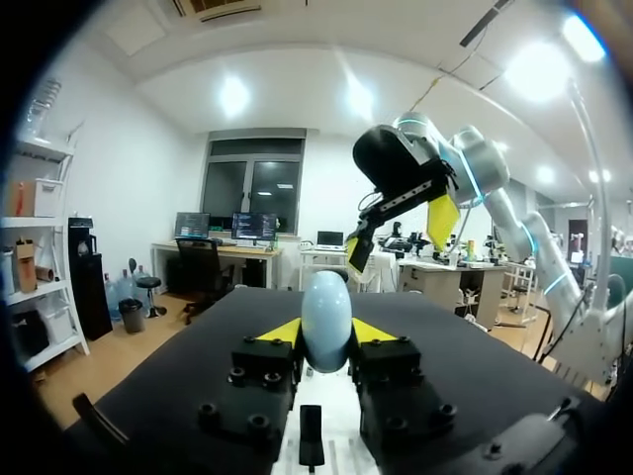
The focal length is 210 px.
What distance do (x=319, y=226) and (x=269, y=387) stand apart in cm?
277.5

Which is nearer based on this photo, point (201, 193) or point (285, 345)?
point (285, 345)

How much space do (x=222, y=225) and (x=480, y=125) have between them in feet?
12.88

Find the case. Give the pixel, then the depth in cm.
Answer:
(326, 318), 9.4 cm

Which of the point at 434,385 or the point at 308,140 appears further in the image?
the point at 308,140

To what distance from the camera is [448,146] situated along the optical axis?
12.17 inches

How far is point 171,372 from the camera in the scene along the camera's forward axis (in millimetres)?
190

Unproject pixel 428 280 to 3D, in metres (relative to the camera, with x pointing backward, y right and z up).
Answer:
(-1.461, 0.799, -0.300)

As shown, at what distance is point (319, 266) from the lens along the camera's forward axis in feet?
7.70

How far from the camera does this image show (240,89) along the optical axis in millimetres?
1669

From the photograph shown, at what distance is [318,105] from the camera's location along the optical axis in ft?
6.89

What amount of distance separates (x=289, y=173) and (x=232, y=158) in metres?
0.96

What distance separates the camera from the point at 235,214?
91.72 inches

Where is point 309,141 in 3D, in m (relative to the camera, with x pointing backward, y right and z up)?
(-2.771, -0.244, 1.466)

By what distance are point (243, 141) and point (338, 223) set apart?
1977mm

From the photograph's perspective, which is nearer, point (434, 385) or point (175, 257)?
point (434, 385)

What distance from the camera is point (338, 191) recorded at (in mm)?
2811

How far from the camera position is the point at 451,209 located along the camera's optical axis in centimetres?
14.0
